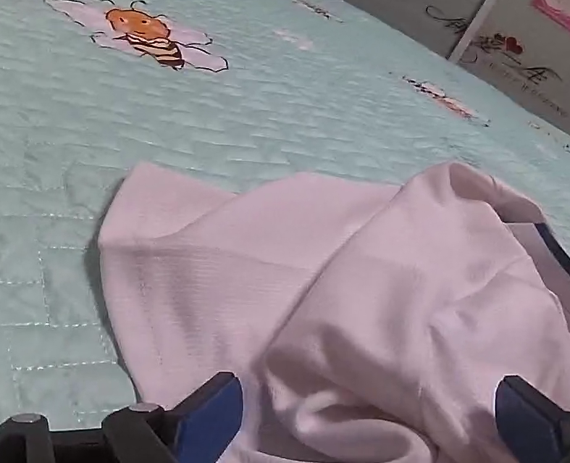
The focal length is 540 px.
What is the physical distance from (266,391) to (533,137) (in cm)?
87.2

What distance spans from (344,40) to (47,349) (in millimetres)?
681

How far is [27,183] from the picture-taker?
17.6 cm

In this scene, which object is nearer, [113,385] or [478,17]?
[113,385]

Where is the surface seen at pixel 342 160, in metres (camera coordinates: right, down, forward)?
(0.035, -0.044, 0.331)

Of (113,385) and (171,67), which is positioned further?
(171,67)

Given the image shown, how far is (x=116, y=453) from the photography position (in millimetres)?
80

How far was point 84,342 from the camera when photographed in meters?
0.135

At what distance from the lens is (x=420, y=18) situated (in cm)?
204.5

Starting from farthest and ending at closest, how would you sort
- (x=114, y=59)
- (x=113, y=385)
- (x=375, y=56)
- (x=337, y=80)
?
(x=375, y=56), (x=337, y=80), (x=114, y=59), (x=113, y=385)

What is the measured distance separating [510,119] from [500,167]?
433 millimetres

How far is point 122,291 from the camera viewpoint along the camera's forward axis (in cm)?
15.4

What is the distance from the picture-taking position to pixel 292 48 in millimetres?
534

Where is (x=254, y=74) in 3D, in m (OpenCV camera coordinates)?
(-0.025, -0.118, 0.398)

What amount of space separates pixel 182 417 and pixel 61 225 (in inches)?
3.71

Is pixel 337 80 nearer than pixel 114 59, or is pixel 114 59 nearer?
pixel 114 59

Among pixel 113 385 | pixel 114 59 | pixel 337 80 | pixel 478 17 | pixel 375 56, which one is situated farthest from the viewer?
pixel 478 17

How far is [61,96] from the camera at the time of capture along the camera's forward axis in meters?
0.235

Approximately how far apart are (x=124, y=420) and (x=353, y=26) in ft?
2.960

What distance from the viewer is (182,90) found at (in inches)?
12.21

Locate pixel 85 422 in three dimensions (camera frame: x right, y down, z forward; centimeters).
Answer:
(-4.8, 4.4, 11.5)

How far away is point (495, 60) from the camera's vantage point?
2029 millimetres

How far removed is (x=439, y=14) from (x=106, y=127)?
82.48 inches
